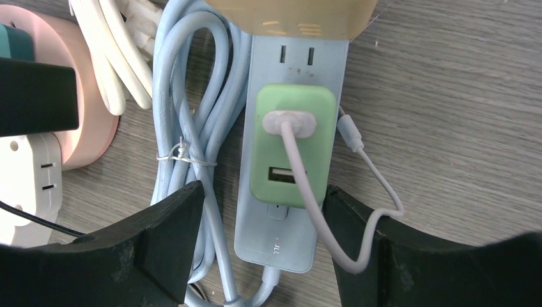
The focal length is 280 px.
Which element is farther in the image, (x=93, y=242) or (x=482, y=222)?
(x=482, y=222)

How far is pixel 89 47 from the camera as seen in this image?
13.3cm

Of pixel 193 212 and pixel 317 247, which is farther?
pixel 317 247

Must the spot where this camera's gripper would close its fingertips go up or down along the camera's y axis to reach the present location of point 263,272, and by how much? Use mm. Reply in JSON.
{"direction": "down", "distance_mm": 50}

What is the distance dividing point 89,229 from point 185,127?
0.427 ft

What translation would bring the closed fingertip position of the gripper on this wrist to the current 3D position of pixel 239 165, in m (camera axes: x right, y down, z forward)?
(-0.014, -0.013, 0.020)

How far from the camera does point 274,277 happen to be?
158mm

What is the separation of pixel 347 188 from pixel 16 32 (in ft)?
0.649

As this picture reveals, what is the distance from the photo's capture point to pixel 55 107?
0.468 ft

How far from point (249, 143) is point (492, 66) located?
0.403 feet

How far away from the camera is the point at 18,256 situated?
1.64 inches

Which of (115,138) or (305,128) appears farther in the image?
(115,138)

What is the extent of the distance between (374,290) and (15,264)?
0.273 feet

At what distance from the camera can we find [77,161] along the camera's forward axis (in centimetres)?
17.1

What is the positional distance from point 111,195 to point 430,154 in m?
0.205

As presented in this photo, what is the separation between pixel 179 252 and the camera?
11.1 centimetres

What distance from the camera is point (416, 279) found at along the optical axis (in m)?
0.059

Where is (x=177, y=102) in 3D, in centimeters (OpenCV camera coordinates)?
(-4.6, -2.8, 14.2)

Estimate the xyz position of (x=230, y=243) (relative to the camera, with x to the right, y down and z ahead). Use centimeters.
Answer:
(-2.4, 5.7, 18.1)

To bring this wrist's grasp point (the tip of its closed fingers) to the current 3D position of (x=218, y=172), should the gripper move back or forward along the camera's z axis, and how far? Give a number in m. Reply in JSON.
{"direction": "forward", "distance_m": 0.024}

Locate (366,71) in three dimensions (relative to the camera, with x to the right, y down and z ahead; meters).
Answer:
(0.052, -0.044, 0.144)

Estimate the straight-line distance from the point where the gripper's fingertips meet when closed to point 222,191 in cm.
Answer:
3.6

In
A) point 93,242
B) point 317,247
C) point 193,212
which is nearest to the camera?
point 93,242

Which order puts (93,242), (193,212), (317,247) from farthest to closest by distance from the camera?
(317,247)
(193,212)
(93,242)

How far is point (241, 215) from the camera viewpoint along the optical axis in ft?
0.475

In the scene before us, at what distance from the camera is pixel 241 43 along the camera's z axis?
0.140 metres
